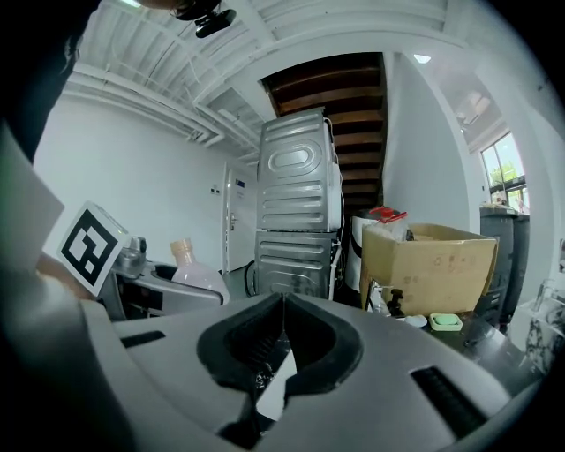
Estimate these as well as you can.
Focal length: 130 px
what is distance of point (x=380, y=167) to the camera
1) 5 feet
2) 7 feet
1)
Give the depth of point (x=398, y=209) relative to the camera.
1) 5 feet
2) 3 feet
1)
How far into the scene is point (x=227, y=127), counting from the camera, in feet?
5 feet
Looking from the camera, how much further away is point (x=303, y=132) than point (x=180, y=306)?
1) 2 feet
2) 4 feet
1)
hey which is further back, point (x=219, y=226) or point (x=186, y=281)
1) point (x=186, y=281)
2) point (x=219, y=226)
2)
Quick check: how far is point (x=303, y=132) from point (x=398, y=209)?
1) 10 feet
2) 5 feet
2)
